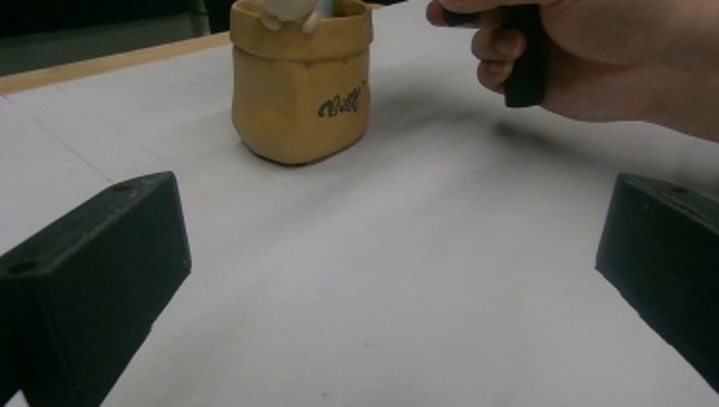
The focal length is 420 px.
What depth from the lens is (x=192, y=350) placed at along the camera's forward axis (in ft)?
0.476

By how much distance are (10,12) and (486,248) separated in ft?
5.471

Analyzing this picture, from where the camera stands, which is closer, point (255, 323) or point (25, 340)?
point (25, 340)

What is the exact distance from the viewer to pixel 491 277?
178 millimetres

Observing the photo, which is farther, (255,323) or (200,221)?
(200,221)

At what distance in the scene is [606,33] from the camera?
0.674 feet

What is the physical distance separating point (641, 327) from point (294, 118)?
185 millimetres

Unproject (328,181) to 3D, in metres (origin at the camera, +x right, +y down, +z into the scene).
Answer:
(-0.017, -0.012, 0.232)

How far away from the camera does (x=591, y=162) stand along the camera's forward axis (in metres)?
0.262

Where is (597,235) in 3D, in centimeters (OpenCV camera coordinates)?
(11.9, 1.6, 20.4)

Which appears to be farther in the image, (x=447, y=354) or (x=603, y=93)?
(x=603, y=93)

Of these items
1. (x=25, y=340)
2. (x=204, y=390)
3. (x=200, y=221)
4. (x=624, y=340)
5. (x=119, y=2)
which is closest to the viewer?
(x=25, y=340)

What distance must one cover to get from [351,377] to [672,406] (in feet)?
0.355

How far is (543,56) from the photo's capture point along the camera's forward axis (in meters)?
0.244

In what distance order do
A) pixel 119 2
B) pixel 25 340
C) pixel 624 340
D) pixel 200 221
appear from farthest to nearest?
pixel 119 2, pixel 200 221, pixel 624 340, pixel 25 340

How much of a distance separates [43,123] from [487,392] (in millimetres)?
300

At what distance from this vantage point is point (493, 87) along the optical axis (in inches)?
10.21

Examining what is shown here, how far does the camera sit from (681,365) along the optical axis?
14.6 centimetres

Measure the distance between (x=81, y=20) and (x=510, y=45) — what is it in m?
1.647

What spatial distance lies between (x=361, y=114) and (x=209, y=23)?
165.4cm

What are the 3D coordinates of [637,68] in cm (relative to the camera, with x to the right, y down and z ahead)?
(14.6, -7.1, 21.5)

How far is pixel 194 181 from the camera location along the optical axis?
0.227m

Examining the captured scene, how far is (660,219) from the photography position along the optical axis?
73 mm
